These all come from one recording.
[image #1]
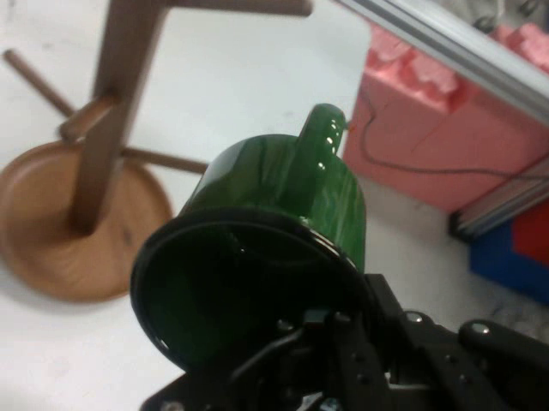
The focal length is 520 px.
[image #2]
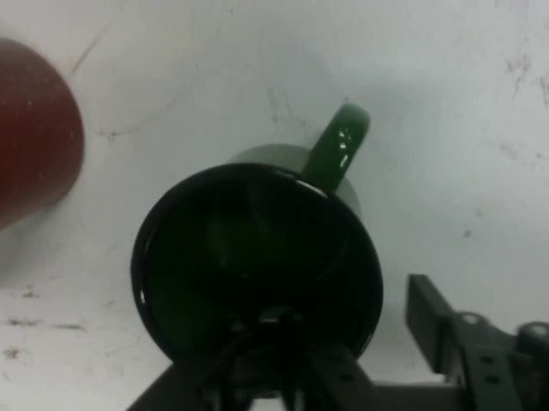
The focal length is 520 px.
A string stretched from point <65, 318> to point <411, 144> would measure 8 inches.
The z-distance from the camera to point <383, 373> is 11 inches.
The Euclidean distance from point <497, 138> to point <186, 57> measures 6 inches.
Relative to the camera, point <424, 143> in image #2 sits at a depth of 9 inches.
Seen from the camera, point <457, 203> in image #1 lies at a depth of 55 inches.
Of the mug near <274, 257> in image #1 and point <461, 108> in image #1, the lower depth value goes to the mug near <274, 257> in image #1.
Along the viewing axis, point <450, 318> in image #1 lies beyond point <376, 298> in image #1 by 45 inches.
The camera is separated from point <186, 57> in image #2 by 10 inches.
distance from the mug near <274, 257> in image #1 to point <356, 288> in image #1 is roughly 3 inches
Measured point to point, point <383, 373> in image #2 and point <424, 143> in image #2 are 5 inches apart.
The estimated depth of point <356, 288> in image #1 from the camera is 6 inches.
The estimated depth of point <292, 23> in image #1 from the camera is 27 inches.
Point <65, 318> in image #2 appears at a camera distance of 12 inches.
